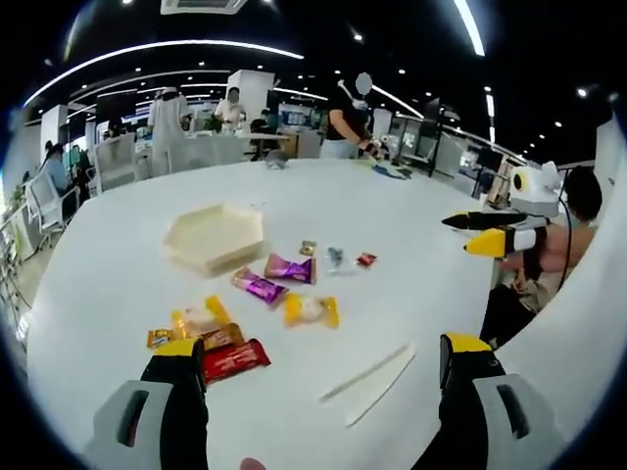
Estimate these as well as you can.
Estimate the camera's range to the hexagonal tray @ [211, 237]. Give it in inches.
15.1 in.
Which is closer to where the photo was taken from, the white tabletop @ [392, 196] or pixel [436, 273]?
Pixel [436, 273].
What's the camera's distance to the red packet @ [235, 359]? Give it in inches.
7.3 in.
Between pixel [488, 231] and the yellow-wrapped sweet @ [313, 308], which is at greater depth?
The yellow-wrapped sweet @ [313, 308].
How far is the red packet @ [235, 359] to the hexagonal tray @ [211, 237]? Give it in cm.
27.3 cm.
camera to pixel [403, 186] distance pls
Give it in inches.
41.1 in.
